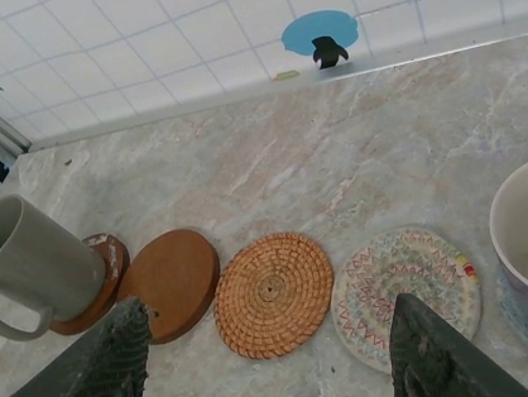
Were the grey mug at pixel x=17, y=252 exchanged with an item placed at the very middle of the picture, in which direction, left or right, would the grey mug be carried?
Right.
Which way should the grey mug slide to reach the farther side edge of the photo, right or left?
Right.
